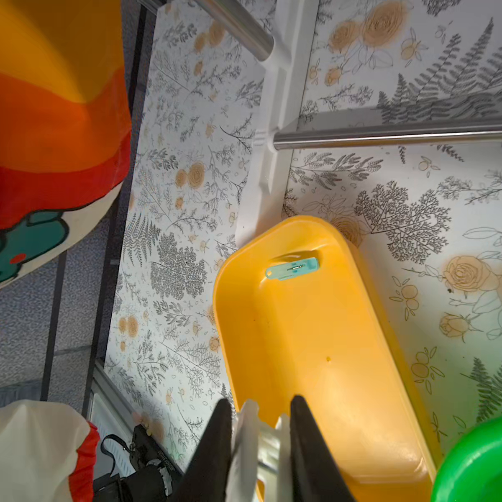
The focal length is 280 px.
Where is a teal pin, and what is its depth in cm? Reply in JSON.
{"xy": [292, 268], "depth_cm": 29.7}
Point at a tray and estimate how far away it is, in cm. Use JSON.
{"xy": [321, 369], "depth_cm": 29.7}
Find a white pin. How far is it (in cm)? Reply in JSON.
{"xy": [242, 438], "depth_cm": 8.0}
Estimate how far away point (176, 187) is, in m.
0.480
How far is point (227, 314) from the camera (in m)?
0.314
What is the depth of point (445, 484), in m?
0.152
